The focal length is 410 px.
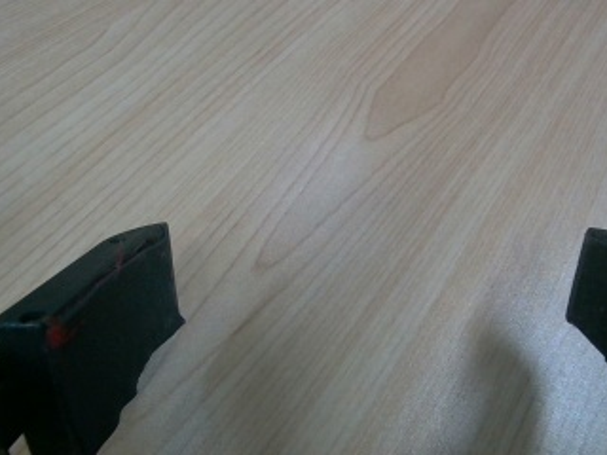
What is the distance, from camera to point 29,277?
125 mm

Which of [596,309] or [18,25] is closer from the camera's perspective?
[596,309]

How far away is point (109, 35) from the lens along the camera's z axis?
0.18 metres

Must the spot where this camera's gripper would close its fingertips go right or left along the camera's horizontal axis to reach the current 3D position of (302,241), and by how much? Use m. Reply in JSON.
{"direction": "left", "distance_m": 0.019}

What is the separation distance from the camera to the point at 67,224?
0.13 meters

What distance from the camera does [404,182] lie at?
130 mm

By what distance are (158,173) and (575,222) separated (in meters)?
0.13

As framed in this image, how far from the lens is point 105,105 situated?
0.16m

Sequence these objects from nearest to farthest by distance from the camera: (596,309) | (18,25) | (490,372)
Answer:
(596,309) → (490,372) → (18,25)

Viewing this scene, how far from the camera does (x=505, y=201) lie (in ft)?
0.40

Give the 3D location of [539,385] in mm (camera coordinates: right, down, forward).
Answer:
(58, 39, 97)

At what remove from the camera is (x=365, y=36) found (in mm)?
168

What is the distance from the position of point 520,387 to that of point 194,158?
11.9 cm

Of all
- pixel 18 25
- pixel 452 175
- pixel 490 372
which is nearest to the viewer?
pixel 490 372

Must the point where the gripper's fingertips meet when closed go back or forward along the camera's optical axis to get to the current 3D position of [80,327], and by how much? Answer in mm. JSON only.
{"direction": "back", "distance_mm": 50}

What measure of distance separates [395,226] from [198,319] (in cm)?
6.2

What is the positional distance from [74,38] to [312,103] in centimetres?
11.2

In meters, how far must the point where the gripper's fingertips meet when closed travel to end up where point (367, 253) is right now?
0.007

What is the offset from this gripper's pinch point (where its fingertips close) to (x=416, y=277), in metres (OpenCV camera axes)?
(0.013, 0.008, 0.002)

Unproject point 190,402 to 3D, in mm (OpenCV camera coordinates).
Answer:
(-28, 43, 103)

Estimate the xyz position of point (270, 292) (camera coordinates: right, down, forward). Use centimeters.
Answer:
(-0.9, 1.8, 11.5)

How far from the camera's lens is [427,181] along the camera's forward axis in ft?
0.42

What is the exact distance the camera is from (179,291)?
118mm

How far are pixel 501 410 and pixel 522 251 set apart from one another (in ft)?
0.15

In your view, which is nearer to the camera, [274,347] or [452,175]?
[274,347]

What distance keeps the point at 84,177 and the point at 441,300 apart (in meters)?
0.12

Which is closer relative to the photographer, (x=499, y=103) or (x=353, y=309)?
(x=353, y=309)
